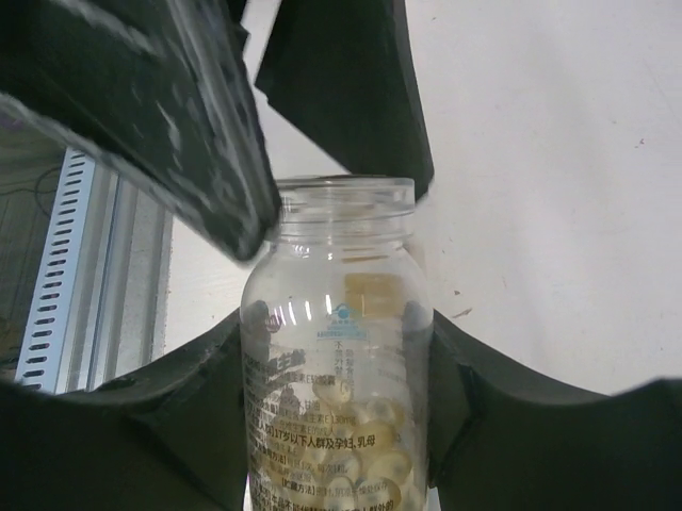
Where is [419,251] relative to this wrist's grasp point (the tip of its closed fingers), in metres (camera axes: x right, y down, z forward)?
(0.062, -0.023, 0.181)

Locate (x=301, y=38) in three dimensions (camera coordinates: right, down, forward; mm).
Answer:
(-13, -70, 130)

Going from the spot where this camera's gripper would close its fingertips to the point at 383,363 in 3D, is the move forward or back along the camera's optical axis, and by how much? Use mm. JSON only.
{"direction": "back", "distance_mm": 59}

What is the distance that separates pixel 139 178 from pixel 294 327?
42 millimetres

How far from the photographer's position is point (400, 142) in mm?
120

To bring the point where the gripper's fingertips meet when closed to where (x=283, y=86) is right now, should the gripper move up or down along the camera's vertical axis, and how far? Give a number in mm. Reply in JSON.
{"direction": "up", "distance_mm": 76}

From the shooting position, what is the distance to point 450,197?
34.6 cm

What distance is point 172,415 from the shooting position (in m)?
0.065

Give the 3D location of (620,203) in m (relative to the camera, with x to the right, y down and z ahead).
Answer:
(0.220, -0.043, 0.325)

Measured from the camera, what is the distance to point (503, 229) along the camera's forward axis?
329 millimetres

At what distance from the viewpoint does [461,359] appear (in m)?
0.091

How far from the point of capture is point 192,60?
2.52 inches

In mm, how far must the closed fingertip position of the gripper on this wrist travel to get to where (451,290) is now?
185

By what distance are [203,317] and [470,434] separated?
0.286m

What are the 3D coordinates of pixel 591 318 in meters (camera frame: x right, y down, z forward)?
(0.177, 0.043, 0.293)

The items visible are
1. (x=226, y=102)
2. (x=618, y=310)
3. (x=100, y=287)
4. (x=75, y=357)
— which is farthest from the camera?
(x=100, y=287)

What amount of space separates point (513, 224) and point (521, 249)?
0.074 feet

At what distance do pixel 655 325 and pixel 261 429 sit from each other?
303mm

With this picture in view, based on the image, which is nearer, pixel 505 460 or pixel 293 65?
pixel 505 460

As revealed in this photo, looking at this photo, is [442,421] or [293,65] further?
[293,65]

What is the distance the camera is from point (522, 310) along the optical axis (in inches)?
11.86

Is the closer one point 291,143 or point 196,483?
point 196,483

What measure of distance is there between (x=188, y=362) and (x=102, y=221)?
1.178 feet

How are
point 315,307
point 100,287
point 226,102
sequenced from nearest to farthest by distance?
point 226,102 < point 315,307 < point 100,287

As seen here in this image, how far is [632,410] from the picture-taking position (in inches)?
1.60

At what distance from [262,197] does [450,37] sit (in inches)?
16.91

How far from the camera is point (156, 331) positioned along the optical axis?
1.098 feet
